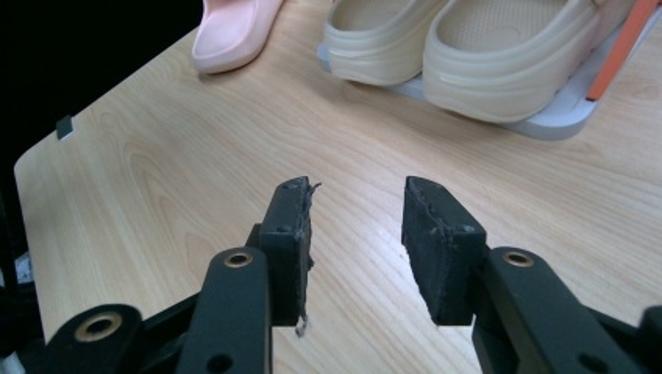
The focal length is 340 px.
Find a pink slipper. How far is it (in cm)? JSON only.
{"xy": [238, 19], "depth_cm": 39.9}
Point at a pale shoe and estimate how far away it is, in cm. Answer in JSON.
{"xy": [483, 78], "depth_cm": 19.7}
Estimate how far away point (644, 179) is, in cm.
19.0
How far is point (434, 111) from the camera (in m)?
0.265
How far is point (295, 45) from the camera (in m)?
0.383
